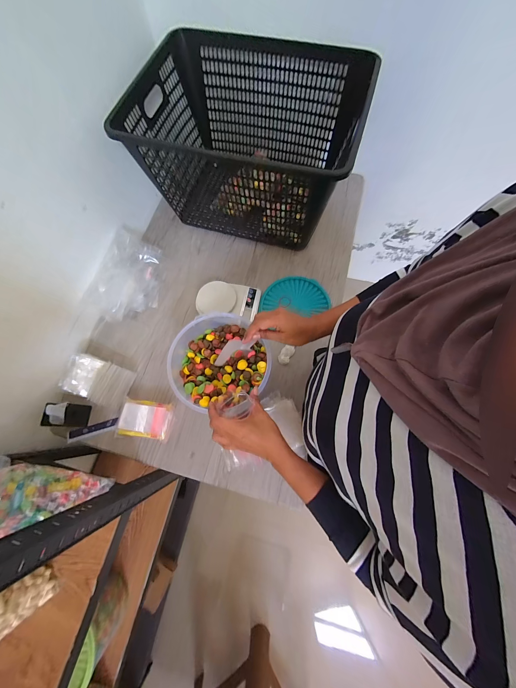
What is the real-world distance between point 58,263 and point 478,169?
1596mm

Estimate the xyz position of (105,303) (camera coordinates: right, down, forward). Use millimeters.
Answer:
(-427, -114, 688)

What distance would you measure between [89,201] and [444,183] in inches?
54.18

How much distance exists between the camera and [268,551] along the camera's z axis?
176.3cm

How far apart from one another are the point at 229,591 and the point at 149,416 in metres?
1.489

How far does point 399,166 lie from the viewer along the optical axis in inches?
35.18

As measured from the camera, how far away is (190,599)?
1.295 meters

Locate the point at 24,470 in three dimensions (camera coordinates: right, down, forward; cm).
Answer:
(-43.8, 23.8, 46.1)

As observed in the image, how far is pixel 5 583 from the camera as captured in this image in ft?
0.908

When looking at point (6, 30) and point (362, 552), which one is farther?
point (6, 30)

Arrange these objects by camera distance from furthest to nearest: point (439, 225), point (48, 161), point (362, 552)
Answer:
point (439, 225) > point (48, 161) > point (362, 552)

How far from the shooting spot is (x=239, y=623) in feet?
4.275

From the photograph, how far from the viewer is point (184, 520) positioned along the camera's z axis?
124.1cm

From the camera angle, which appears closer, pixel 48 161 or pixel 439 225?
pixel 48 161

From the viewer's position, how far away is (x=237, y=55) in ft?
2.144

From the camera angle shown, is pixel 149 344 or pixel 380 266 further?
pixel 380 266

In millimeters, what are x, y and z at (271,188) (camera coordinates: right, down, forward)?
(30, -353, 558)

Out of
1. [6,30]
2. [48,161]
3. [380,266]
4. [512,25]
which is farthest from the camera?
[380,266]

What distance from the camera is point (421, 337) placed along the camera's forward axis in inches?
8.92

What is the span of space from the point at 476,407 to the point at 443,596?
13.4cm

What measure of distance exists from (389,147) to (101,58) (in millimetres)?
942

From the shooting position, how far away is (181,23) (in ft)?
2.334

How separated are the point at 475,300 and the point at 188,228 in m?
0.839
